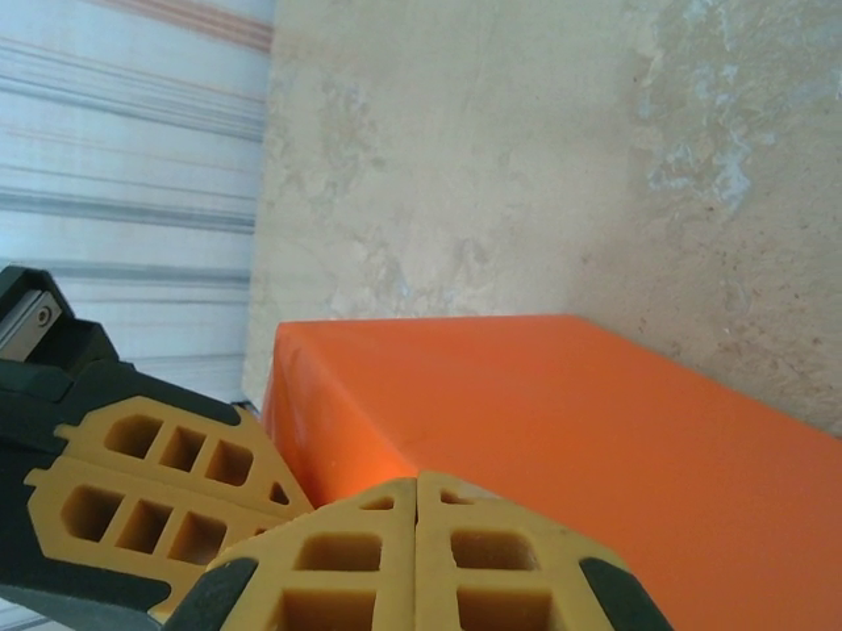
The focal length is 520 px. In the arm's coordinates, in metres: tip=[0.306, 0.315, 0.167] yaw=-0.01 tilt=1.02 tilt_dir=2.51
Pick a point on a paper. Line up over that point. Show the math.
Paper: pixel (592, 406)
Spot straight below the gripper: (572, 465)
Error right in the picture ≈ -0.018 m (measured parallel to the ground, though from here the point appears right of the landing spot)
Error up in the picture ≈ 0.009 m
Picture right, in the arm's axes = (cos(yaw), sin(yaw)) = (cos(-0.01), sin(-0.01)) = (1.000, -0.010)
Picture up, in the arm's axes = (-sin(yaw), cos(yaw)) = (0.010, 1.000)
Move = error right × picture right + error up × picture up = -0.018 × (1.000, -0.010) + 0.009 × (0.010, 1.000) = (-0.018, 0.009) m
Target = tip + move = (0.306, 0.315) + (-0.018, 0.009) = (0.288, 0.324) m
Distance to move = √((-0.018)² + 0.009²) = 0.02012 m
Lined up already (within 0.02 m)? 0.02012 ≥ 0.02, so no
